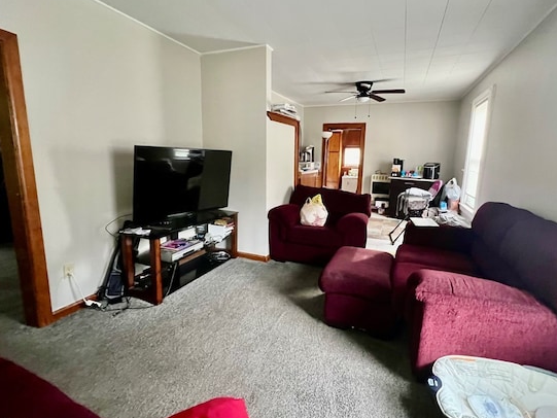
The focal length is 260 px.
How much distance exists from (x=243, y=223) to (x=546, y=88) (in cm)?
309

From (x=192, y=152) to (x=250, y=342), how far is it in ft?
5.72

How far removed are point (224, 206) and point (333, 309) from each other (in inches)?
69.8

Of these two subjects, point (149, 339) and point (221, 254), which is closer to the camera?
point (149, 339)

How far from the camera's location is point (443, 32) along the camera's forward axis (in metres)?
2.24

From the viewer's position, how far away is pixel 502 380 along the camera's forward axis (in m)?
1.21

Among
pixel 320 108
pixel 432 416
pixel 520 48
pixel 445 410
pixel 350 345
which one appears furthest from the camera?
pixel 320 108

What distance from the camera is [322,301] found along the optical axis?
2358mm

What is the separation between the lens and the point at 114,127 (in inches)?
93.0

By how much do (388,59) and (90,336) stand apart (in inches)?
153

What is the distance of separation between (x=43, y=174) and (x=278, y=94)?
4.13 metres

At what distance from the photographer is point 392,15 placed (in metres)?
2.01

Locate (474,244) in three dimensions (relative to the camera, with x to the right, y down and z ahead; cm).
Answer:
(174, 31, 221)

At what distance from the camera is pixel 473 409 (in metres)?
1.11

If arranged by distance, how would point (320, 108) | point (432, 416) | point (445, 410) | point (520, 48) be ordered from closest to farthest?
point (445, 410) < point (432, 416) < point (520, 48) < point (320, 108)

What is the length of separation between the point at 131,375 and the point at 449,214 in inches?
130

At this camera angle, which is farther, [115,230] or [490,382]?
[115,230]

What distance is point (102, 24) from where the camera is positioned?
7.05 ft

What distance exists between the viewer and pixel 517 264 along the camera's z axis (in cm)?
151

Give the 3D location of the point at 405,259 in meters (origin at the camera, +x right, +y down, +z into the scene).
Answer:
(1.03, 0.41, 2.07)

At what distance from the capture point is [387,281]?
183cm

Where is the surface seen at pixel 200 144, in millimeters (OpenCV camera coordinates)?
(-954, -808, 3284)

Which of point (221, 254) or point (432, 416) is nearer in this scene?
point (432, 416)
